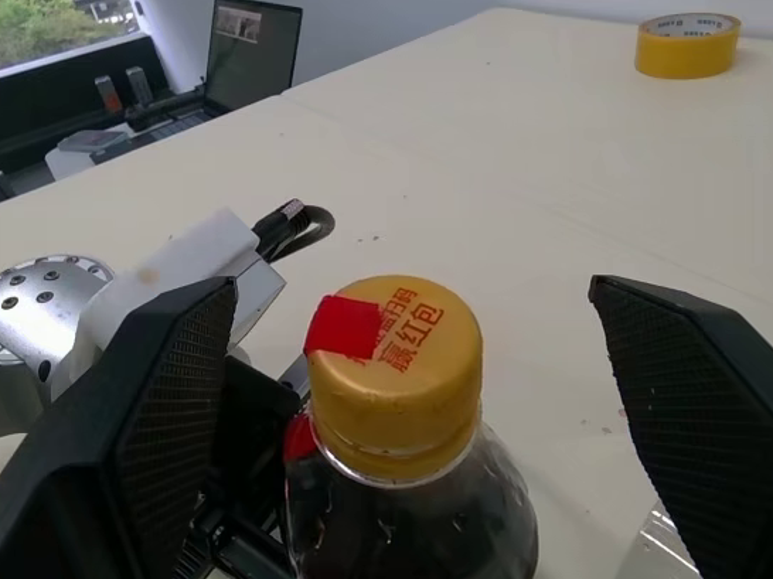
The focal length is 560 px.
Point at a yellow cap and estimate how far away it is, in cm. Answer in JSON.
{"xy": [397, 414], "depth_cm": 8.2}
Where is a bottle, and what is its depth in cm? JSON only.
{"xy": [407, 491], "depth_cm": 9.6}
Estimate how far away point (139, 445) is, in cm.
6.3
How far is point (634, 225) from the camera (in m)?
0.360
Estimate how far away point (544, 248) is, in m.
0.360
